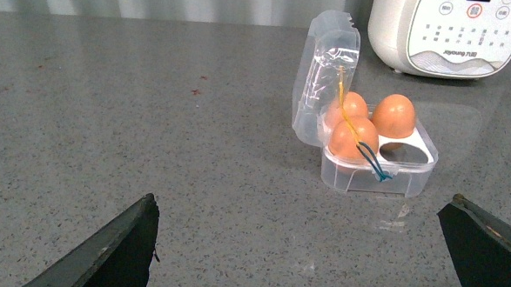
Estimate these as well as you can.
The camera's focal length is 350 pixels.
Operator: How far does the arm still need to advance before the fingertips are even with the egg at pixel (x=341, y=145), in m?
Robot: 0.173 m forward.
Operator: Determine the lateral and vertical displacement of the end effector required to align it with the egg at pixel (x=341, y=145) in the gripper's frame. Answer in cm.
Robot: 5.3 cm to the right; 8.7 cm down.
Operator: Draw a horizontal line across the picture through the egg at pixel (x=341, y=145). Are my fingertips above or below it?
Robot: Below.
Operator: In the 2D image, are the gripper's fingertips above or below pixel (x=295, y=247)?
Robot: Above.
